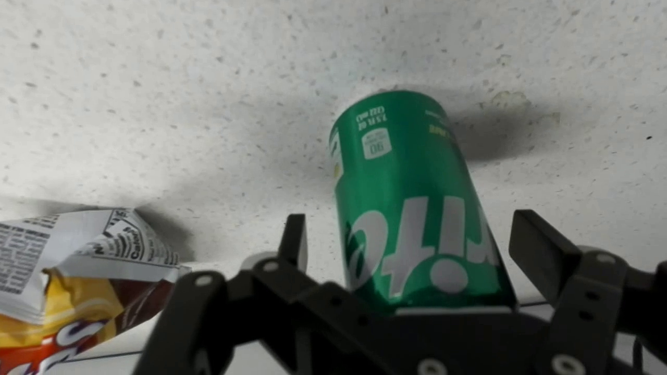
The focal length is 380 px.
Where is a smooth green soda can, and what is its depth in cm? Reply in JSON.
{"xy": [422, 262], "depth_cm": 11.8}
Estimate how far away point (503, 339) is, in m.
0.087
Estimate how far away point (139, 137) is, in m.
0.173
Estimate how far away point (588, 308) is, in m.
0.088
